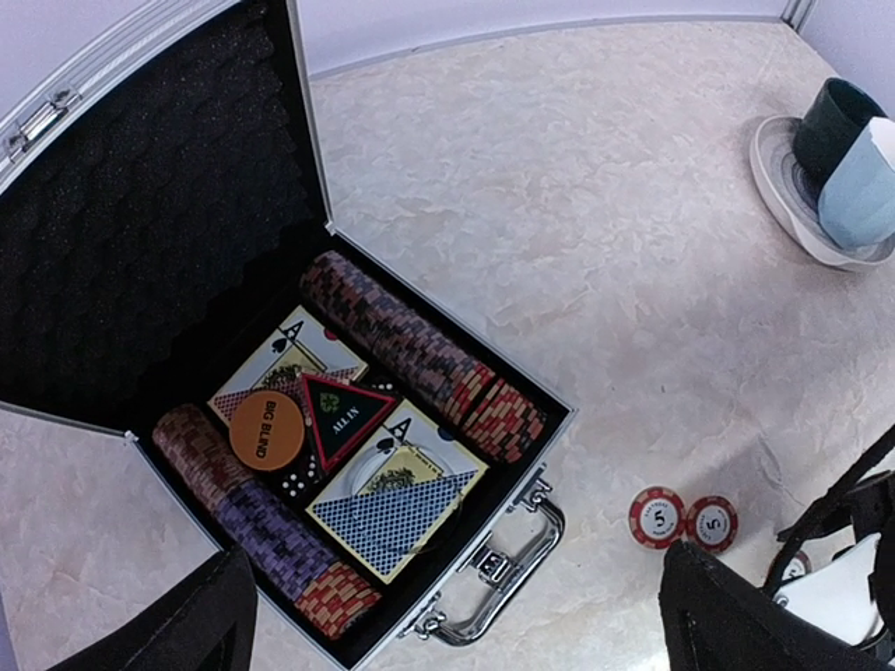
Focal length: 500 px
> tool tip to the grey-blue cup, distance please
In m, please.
The grey-blue cup is located 0.430 metres from the end effector's fingertips.
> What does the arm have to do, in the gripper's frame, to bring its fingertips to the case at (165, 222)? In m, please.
For the jaws to reach the case, they need to travel 0.135 metres to the left, 0.045 metres up and 0.146 metres forward.
